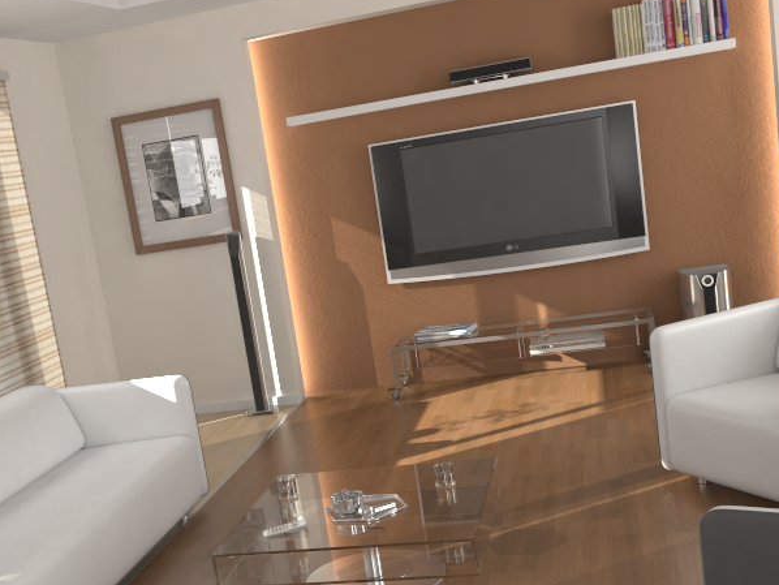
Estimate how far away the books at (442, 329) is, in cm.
717.8
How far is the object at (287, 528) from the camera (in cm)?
406.3
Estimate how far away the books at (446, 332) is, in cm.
718.1
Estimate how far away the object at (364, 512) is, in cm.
416.7
